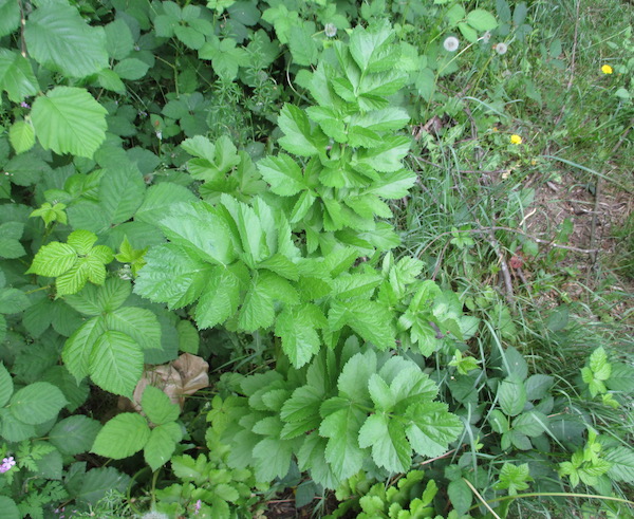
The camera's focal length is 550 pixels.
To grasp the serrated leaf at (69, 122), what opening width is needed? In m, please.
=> Something like 0.061 m.
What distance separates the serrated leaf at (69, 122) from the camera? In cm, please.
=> Estimated at 48.9 cm.
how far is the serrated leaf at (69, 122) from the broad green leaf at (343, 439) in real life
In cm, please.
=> 37.2 cm
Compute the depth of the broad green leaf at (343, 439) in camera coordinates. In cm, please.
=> Close to 48.0 cm.
